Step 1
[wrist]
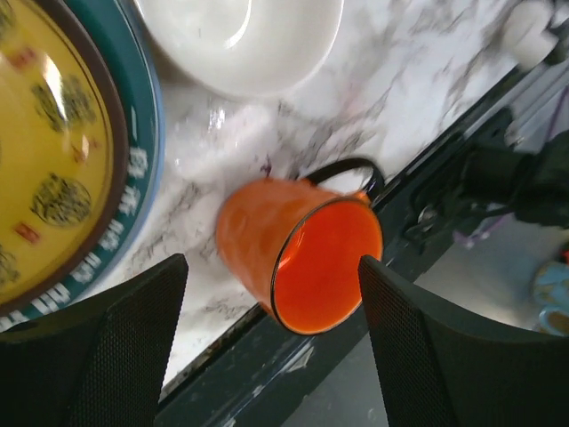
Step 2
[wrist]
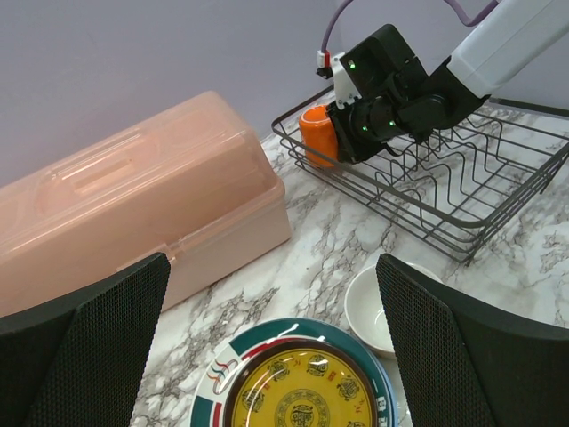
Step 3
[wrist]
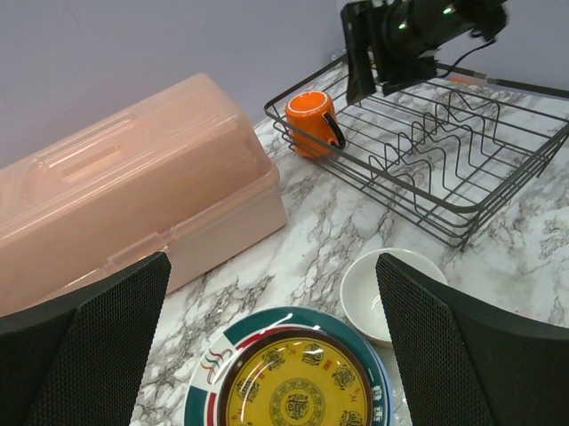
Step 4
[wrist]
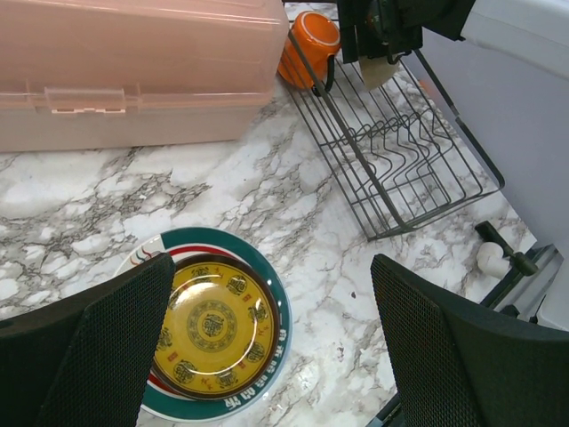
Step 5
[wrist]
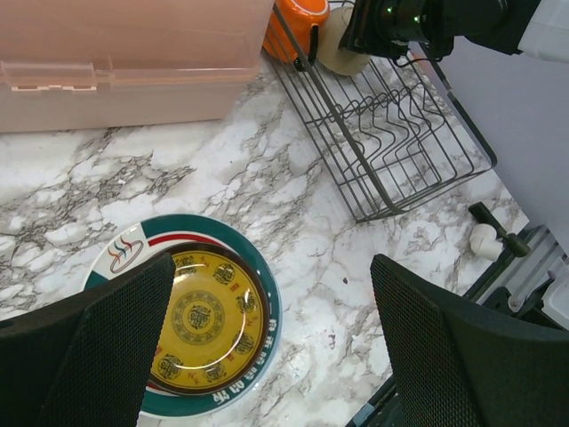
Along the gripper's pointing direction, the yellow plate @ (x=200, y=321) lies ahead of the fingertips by 6.7 cm.
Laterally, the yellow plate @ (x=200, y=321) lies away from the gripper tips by 8.3 cm left.
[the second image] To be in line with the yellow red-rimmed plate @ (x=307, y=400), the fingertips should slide 2.7 cm right.
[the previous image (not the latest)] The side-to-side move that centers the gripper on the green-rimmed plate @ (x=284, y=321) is 0.3 cm right.
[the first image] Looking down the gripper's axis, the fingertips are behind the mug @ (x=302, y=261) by 6.5 cm.
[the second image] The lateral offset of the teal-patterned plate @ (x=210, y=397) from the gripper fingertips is 7.5 cm left.
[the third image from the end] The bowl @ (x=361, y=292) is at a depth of 42.4 cm.
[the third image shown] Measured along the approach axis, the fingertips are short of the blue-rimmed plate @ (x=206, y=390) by 1.1 cm.
